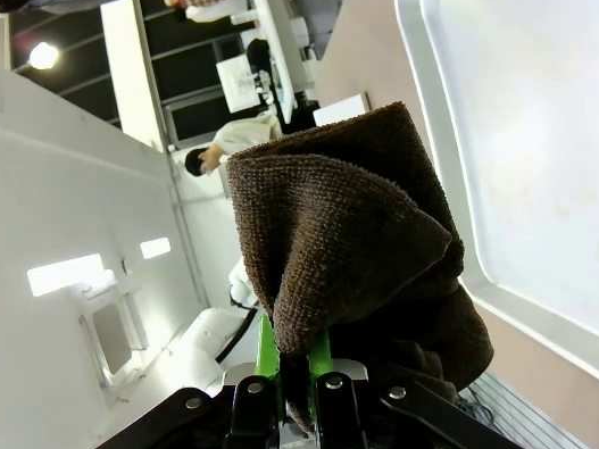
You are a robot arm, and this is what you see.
i need the depth for the brown cloth @ (347, 263)
Tell me briefly.
Answer: Roughly 0.12 meters from the viewpoint.
If you stretched a string from the brown cloth @ (347, 263) straight to the surface at (115, 384), how long would it be? Tell me briefly.
Answer: Approximately 3.34 meters.
hey which is further back, the surface at (119, 8) or the surface at (84, 349)
Tell me briefly.
Answer: The surface at (119, 8) is further.
please estimate depth for the surface at (173, 77)
Tell me briefly.
Answer: About 6.63 meters.
i need the depth for the surface at (462, 347)
Tell me briefly.
Answer: Looks like 0.15 meters.
Which object lies further away from the lens, the surface at (35, 318) or the surface at (115, 384)? Tell me briefly.
Answer: The surface at (115, 384) sits farther back.
